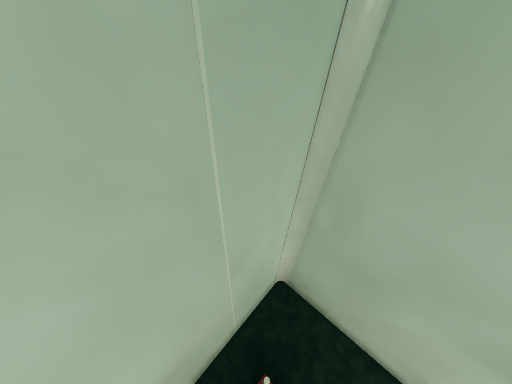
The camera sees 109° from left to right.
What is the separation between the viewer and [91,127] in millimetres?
138

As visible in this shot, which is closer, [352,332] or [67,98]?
[67,98]

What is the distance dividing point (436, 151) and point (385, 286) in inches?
17.80

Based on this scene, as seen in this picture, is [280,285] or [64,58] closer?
[64,58]

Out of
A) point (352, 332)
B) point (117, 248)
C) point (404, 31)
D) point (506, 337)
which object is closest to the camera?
point (117, 248)

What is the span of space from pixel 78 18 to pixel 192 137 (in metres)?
0.111

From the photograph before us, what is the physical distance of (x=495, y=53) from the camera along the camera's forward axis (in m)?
0.262

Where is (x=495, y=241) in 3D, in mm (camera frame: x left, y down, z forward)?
(-469, 97, 357)

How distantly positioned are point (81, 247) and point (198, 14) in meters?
0.235

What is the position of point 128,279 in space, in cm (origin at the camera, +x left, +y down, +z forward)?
(16.4, 11.2, 23.4)

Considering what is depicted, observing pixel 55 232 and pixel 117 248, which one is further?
pixel 117 248

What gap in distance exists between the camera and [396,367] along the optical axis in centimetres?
73.9

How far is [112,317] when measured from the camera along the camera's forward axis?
9.62 inches

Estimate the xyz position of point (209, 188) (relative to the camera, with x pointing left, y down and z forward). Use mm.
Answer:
(68, -5, 267)

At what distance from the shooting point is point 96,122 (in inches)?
5.47

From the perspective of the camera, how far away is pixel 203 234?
0.310 metres

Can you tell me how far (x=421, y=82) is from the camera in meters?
0.324

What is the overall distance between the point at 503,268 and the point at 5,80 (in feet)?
2.380

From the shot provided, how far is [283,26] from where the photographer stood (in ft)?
0.751

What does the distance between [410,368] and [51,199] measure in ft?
3.707

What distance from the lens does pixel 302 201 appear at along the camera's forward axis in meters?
0.624

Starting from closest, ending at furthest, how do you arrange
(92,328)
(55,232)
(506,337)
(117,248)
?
(55,232), (117,248), (92,328), (506,337)

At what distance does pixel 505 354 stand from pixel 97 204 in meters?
0.883
